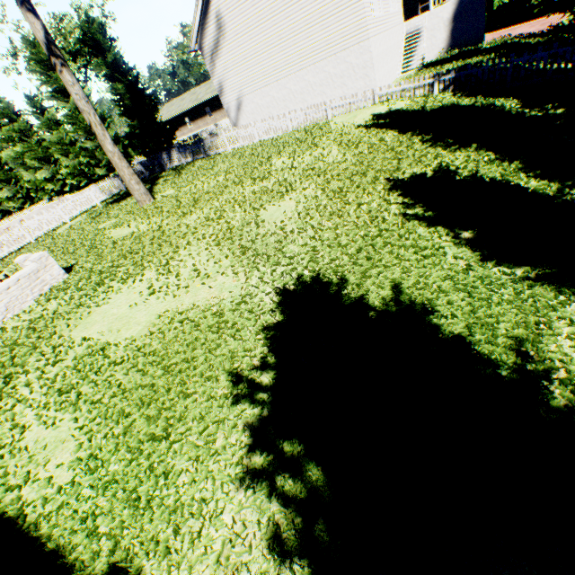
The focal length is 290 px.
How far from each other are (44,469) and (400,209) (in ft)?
25.1

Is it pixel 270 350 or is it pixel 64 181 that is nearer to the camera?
pixel 270 350

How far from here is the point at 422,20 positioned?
20250 mm

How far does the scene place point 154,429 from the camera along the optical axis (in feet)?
12.7

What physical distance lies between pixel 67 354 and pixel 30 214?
45.4m

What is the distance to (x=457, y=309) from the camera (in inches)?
162

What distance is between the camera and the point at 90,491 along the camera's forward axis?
11.2ft

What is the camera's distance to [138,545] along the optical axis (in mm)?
2891

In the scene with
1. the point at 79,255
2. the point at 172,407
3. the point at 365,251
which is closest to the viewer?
the point at 172,407

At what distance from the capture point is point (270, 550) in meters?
2.57

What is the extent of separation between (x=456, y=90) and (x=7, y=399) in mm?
17801

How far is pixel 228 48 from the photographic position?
57.2 feet

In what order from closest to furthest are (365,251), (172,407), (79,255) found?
1. (172,407)
2. (365,251)
3. (79,255)

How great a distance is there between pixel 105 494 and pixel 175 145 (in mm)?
31385

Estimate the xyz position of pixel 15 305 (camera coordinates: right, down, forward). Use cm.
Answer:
(-809, 52, 855)

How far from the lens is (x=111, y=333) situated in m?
5.89

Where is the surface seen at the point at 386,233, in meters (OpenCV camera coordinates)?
(2.08, -1.14, 6.02)

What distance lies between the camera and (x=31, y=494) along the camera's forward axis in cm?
358

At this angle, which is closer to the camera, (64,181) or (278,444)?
(278,444)

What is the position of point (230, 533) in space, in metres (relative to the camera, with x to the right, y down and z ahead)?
(-0.55, 2.38, 2.78)

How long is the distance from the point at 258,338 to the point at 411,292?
101 inches

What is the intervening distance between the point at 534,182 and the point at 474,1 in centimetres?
2153

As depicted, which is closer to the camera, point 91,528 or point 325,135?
point 91,528
